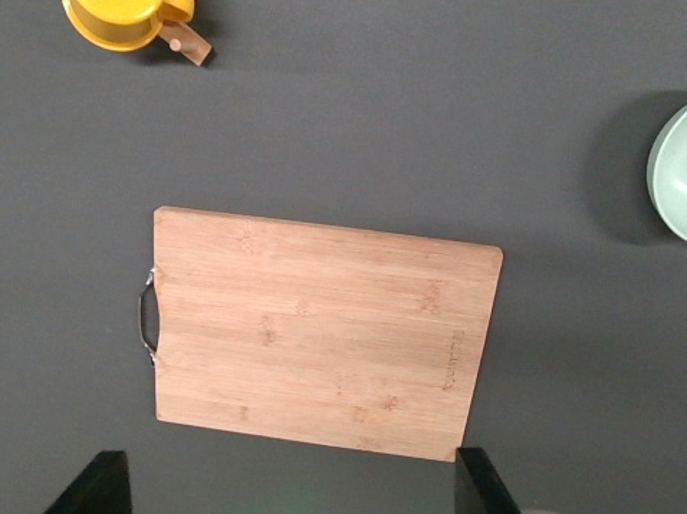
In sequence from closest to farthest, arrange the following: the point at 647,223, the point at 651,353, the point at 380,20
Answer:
1. the point at 380,20
2. the point at 647,223
3. the point at 651,353

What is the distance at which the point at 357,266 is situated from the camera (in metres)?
0.528

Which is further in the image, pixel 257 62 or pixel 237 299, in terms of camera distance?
pixel 237 299

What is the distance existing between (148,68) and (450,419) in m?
0.448

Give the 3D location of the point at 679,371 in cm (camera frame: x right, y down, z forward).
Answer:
(33.2, 11.3, 55.3)

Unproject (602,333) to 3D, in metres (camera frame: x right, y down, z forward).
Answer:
(0.253, 0.075, 0.546)

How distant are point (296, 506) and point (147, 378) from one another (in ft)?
0.741

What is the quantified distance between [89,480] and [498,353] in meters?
0.484

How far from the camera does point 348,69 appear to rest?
1.599ft

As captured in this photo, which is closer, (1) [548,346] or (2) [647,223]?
(2) [647,223]

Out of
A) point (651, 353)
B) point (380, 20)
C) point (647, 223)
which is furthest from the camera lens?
point (651, 353)

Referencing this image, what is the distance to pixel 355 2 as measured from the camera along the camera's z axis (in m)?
0.471

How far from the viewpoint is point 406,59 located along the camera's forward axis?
1.582ft

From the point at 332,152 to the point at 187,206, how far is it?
148 millimetres

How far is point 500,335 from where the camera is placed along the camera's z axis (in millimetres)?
553

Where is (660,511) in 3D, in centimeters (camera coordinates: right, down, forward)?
(34.6, 27.9, 60.4)

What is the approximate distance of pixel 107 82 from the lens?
0.502 meters

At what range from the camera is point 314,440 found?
591mm

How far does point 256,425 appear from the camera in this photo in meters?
0.590

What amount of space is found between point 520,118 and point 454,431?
0.317m

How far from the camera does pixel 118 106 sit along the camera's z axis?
0.508 m

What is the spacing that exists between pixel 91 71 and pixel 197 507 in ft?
1.602

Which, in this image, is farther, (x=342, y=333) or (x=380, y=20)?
(x=342, y=333)
